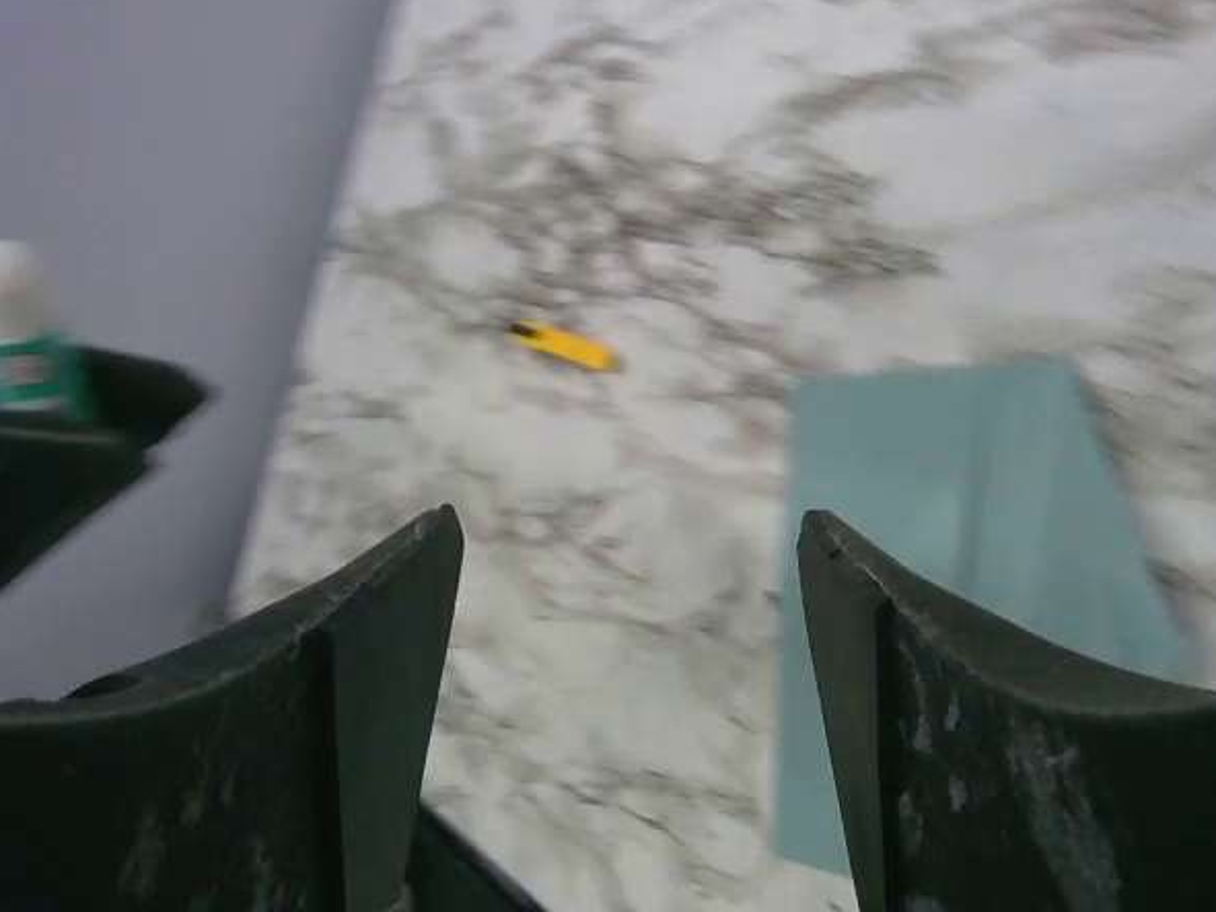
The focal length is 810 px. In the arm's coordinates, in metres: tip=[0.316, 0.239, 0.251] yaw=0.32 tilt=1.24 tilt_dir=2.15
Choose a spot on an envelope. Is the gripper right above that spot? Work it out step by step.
Envelope: at (974, 470)
Where the gripper would land: (1006, 594)
Gap right in the picture ~ -0.006 m
Gap up in the picture ~ 0.052 m
Picture right, in the arm's axes = (cos(yaw), sin(yaw)) = (cos(0.32), sin(0.32)) = (0.949, 0.315)
Picture up, in the arm's axes = (-sin(yaw), cos(yaw)) = (-0.315, 0.949)
Move = gap right * picture right + gap up * picture up = -0.006 * (0.949, 0.315) + 0.052 * (-0.315, 0.949) = (-0.022, 0.047) m
New position = tip + move = (0.316, 0.239) + (-0.022, 0.047) = (0.294, 0.286) m
Distance to move = sqrt((-0.022)**2 + 0.047**2) = 0.052 m
Lined up (within 0.02 m)? 0.052 >= 0.02, so no
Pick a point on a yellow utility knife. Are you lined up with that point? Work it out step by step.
Yellow utility knife: at (540, 336)
Where the gripper would land: (1006, 594)
Gap right in the picture ~ -0.259 m
Gap up in the picture ~ 0.176 m
Picture right, in the arm's axes = (cos(yaw), sin(yaw)) = (cos(0.32), sin(0.32)) = (0.949, 0.315)
Picture up, in the arm's axes = (-sin(yaw), cos(yaw)) = (-0.315, 0.949)
Move = gap right * picture right + gap up * picture up = -0.259 * (0.949, 0.315) + 0.176 * (-0.315, 0.949) = (-0.301, 0.085) m
New position = tip + move = (0.316, 0.239) + (-0.301, 0.085) = (0.015, 0.324) m
Distance to move = sqrt((-0.301)**2 + 0.085**2) = 0.313 m
Lined up (within 0.02 m)? 0.313 >= 0.02, so no
